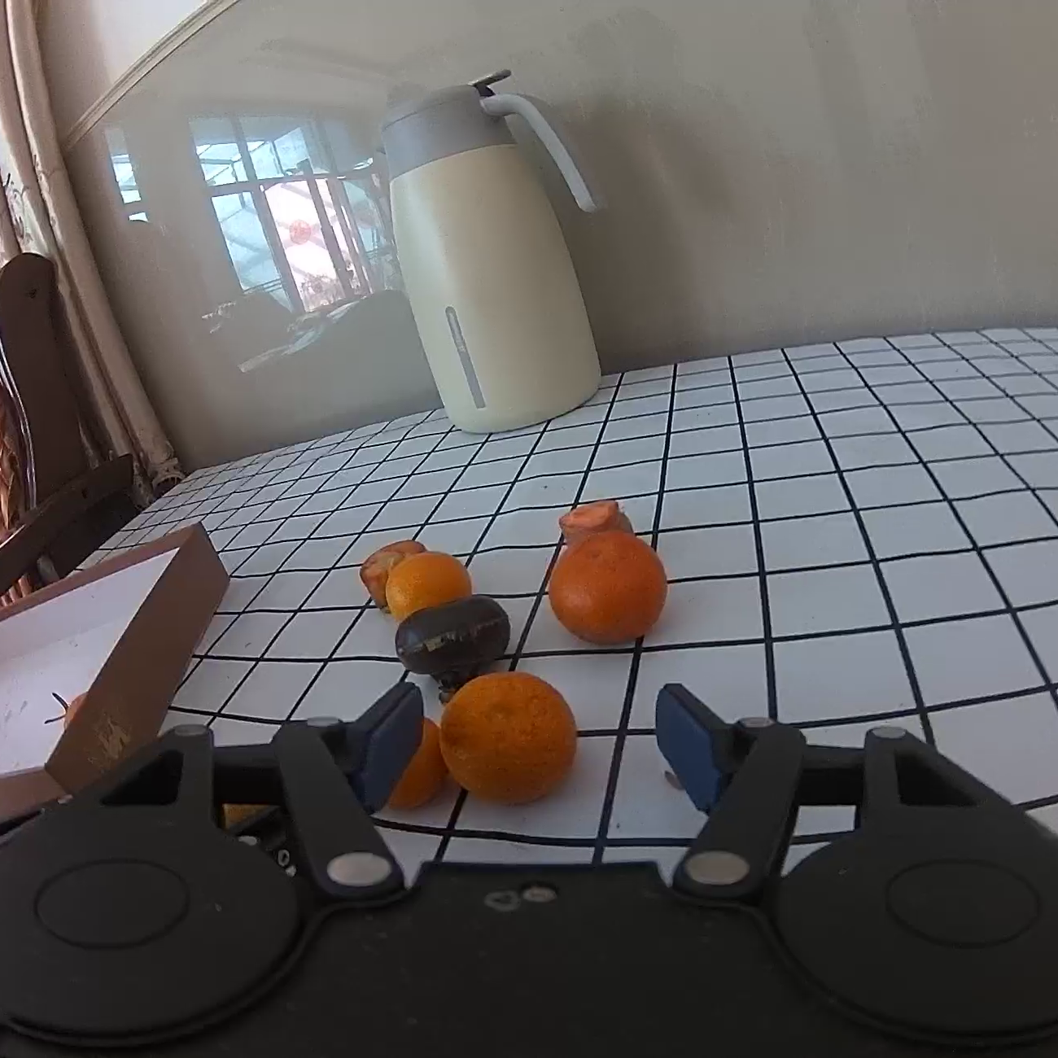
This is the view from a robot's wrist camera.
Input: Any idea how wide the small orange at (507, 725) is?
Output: 37 mm
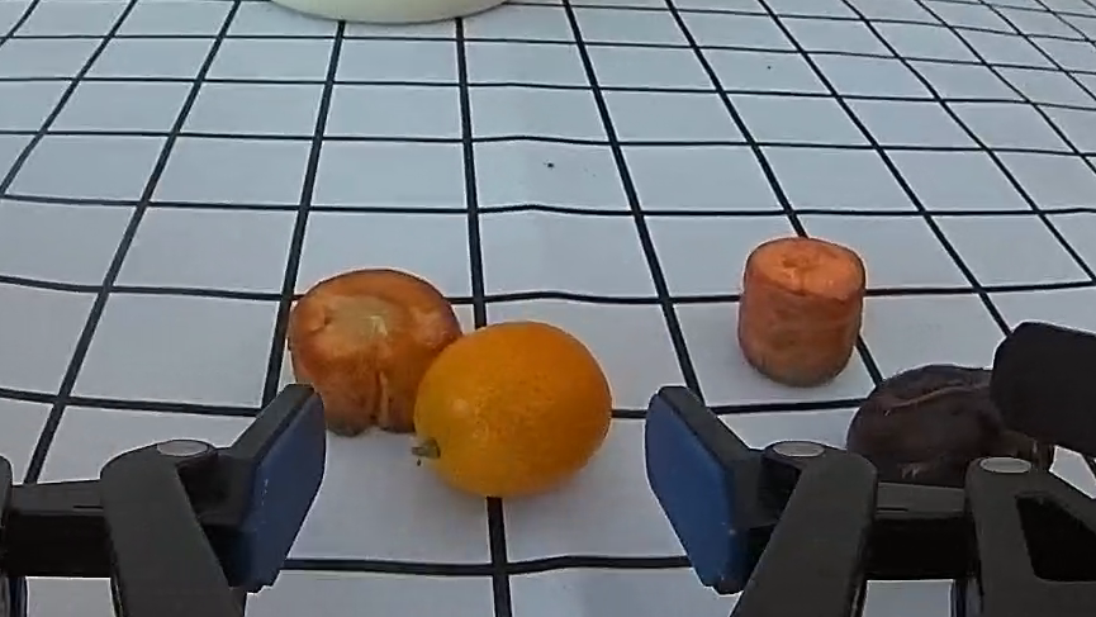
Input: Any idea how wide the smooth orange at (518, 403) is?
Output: 35 mm
